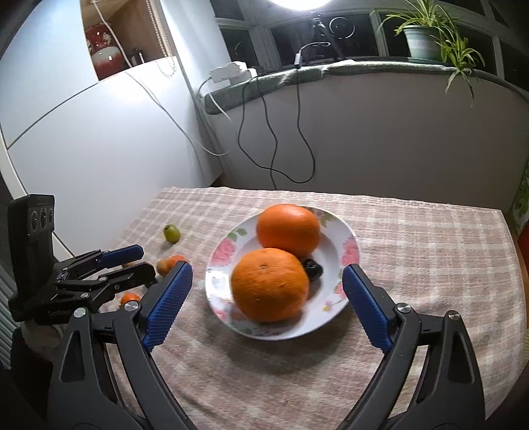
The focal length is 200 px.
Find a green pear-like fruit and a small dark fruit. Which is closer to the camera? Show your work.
Green pear-like fruit: pixel (172, 233), depth ~ 34.4 cm
Small dark fruit: pixel (312, 269), depth ~ 20.5 cm
Compare the depths: 20.5 < 34.4
Closer to the camera: small dark fruit
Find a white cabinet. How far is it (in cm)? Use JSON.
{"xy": [99, 132], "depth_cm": 37.5}
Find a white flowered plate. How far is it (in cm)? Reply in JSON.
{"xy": [344, 232], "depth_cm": 22.3}
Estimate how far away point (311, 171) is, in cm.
64.6
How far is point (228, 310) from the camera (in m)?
0.19
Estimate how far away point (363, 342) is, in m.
0.15
